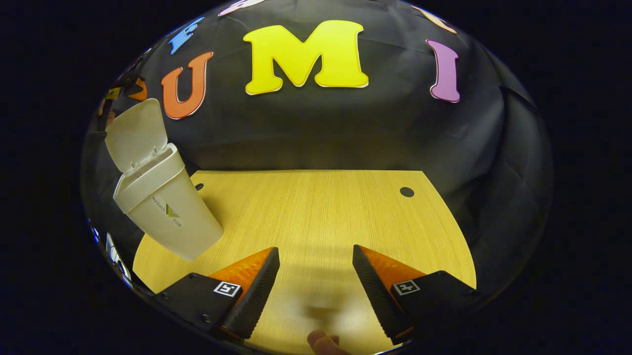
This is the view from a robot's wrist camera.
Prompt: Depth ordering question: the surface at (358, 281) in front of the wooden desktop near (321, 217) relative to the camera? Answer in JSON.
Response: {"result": true}

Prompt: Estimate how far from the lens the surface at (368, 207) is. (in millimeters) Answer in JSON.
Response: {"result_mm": 461}

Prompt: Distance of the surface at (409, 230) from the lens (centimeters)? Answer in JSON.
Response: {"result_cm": 37.1}

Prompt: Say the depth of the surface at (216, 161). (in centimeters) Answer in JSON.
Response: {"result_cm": 58.3}

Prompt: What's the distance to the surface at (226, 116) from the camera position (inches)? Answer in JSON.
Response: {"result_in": 16.9}

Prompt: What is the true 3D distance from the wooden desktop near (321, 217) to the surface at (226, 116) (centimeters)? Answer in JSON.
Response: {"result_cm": 49.0}

